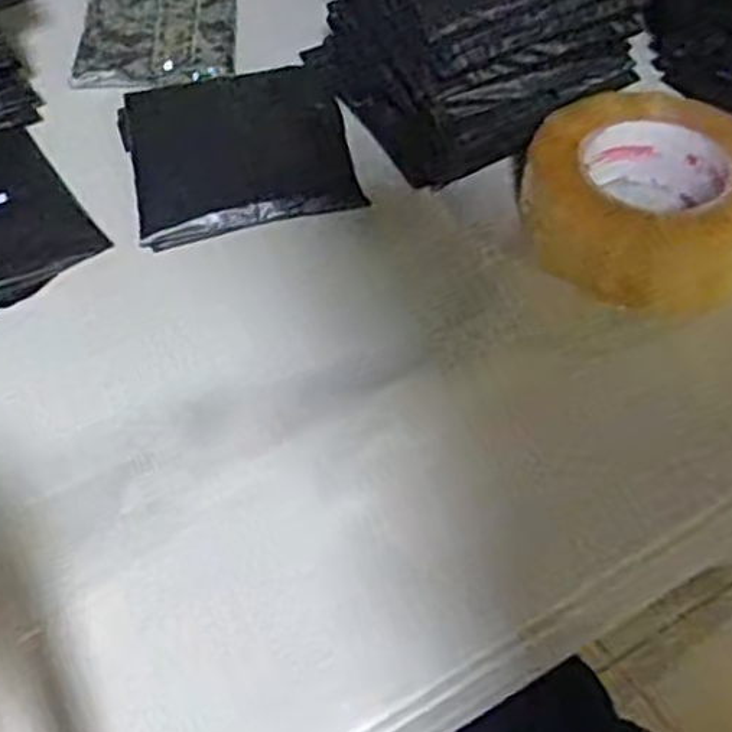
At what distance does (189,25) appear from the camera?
703 millimetres

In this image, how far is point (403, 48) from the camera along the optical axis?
580 mm

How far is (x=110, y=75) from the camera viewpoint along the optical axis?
0.666 meters

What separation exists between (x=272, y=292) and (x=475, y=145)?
0.498ft

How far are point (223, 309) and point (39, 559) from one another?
0.189 metres

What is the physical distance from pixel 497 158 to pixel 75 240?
0.267 meters

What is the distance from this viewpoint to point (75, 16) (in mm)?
711

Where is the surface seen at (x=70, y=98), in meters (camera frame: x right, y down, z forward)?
(-0.209, -0.189, 0.659)

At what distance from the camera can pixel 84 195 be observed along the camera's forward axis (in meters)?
0.613

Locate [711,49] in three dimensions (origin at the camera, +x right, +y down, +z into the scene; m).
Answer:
(0.222, -0.209, 0.669)

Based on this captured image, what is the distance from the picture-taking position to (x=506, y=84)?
589 mm

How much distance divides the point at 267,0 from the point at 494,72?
24.9cm

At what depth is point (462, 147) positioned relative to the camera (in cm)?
59.6

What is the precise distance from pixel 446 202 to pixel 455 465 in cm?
16.5

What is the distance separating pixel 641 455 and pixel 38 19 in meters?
0.528

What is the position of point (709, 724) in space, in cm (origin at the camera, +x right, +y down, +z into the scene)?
(34.9, 36.7, 119.4)

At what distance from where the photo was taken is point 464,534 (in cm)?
57.4

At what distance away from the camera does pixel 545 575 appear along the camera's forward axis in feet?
1.822
